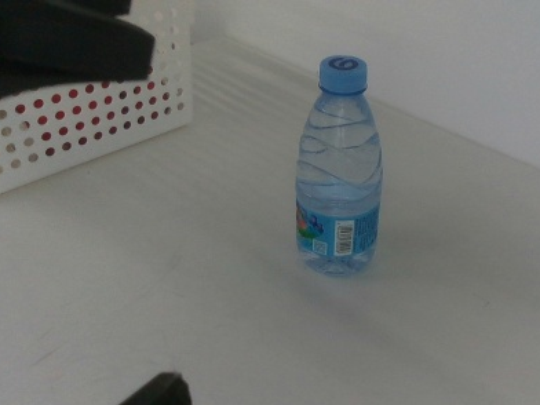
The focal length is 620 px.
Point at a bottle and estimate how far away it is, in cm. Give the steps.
Position in the image: (340, 174)
Edges: (333, 275), (348, 55)
Span in pixels = √((348 - 333)² + (275 - 55)²) = 221 px
Real span ≈ 16.7 cm
Distance from the camera = focal length · real span / span in pixels = 620 · 16.7 / 221 = 46.9 cm
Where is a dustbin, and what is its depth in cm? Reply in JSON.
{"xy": [59, 117], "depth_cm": 54.7}
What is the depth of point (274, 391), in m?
0.402
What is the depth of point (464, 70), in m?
0.651
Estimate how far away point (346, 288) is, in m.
0.482
